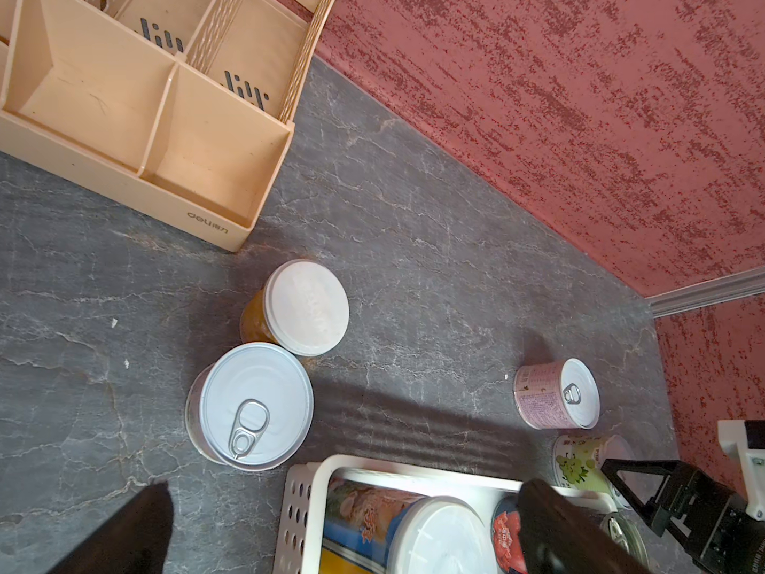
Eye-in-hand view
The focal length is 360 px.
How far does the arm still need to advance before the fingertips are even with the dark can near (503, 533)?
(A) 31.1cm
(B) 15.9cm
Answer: (B) 15.9cm
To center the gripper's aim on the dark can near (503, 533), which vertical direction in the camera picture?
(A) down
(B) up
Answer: (A) down
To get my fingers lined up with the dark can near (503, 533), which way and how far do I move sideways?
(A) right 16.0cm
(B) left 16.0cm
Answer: (A) right 16.0cm
